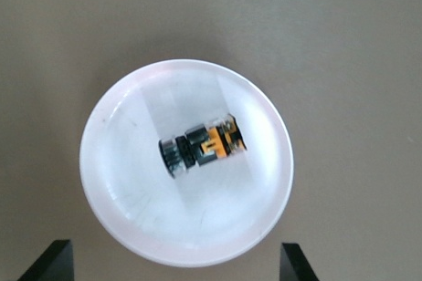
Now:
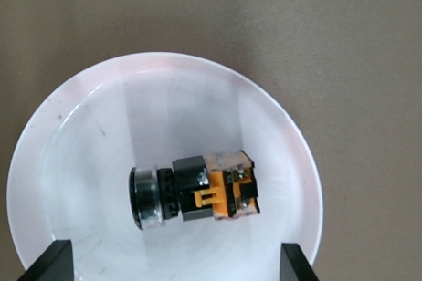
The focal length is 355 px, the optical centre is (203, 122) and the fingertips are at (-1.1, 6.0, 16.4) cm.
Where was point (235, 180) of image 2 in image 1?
[225, 131]
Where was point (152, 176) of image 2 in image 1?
[172, 142]
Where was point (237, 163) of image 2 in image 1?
[225, 120]
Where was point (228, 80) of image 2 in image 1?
[209, 70]
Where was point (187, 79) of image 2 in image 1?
[182, 75]
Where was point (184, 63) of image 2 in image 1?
[177, 65]
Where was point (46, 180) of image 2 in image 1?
[104, 166]
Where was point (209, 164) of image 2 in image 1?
[207, 126]
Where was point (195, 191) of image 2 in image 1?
[201, 143]
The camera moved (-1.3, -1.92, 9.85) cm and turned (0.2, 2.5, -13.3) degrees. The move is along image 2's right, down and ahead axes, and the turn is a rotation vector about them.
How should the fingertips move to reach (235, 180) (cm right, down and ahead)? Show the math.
Same point in image 1: (225, 131)
Lens distortion: small
Corrected for the turn = (225, 131) rotated by (-0.2, -2.5, 13.3) degrees = (207, 135)
Disparity in y = 135 - 180 = -45 px
Pixels from centre = 135 - 122 = 13 px
Depth = (focal length * move down - pixels from centre * move ahead) / disparity = (355 * (-1.92) - 13 * 9.85) / (-45) = (-681.6 - 128.05) / (-45) = -809.65 / (-45) = 18.0 cm
Right of the camera = (x - centre x) * depth / focal length = (235 - 203) * 18.0 / 355 = 1.6 cm
Down from the camera = (y - centre y) * depth / focal length = (180 - 122) * 18.0 / 355 = 2.9 cm
Offset = (right, down, depth) - fingertips = (1.6, 2.9, 18.0) - (-1.1, 6.0, 16.4) = (2.7, -3.1, 1.6) cm
Between the fingers? no
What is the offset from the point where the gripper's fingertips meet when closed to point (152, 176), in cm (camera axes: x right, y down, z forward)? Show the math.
Same point in image 1: (172, 142)
Lens distortion: small
Corrected for the turn = (172, 142) rotated by (-0.2, -2.5, 13.3) degrees = (153, 134)
Disparity in y = 134 - 176 = -42 px
Pixels from centre = 134 - 122 = 12 px
Depth = (focal length * move down - pixels from centre * move ahead) / disparity = (355 * (-1.92) - 12 * 9.85) / (-42) = (-681.6 - 118.2) / (-42) = -799.8 / (-42) = 19.0 cm
Right of the camera = (x - centre x) * depth / focal length = (152 - 203) * 19.0 / 355 = -2.7 cm
Down from the camera = (y - centre y) * depth / focal length = (176 - 122) * 19.0 / 355 = 2.9 cm
Offset = (right, down, depth) - fingertips = (-2.7, 2.9, 19.0) - (-1.1, 6.0, 16.4) = (-1.6, -3.1, 2.6) cm
Between the fingers? no
